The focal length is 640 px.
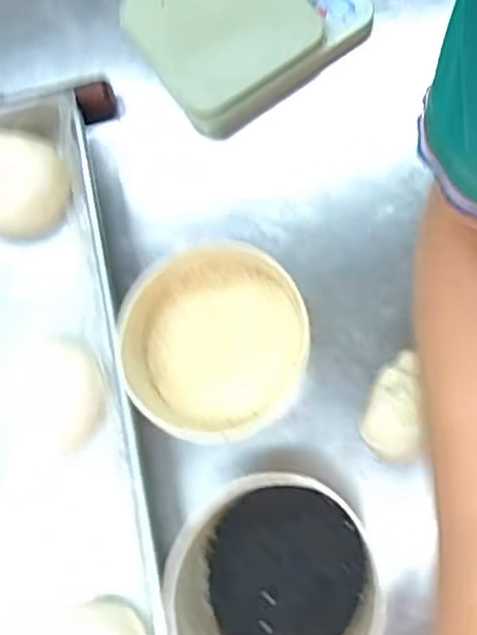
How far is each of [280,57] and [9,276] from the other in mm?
293

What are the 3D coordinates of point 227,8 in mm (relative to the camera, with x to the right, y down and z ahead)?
(-11, -272, 532)

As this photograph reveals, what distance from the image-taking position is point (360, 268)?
51.7cm

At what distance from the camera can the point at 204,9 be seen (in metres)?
0.53

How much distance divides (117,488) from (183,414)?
7.7 cm

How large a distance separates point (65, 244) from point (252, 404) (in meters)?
0.21

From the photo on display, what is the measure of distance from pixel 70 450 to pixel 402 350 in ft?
0.87

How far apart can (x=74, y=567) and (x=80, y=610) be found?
2.8 centimetres

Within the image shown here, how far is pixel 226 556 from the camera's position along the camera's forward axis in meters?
0.50

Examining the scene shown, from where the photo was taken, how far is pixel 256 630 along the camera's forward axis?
0.49m

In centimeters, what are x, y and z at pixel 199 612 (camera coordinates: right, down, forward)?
(-2.1, 19.2, 49.1)

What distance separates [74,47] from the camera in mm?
607

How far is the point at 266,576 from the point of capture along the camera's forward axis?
1.601 ft

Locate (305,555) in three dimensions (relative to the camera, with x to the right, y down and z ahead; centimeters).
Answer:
(5.0, 15.7, 47.8)

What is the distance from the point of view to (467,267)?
308mm

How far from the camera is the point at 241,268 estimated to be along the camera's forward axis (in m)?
0.50

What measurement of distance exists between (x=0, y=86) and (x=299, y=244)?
0.33m

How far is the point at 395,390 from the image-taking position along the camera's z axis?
46.9cm
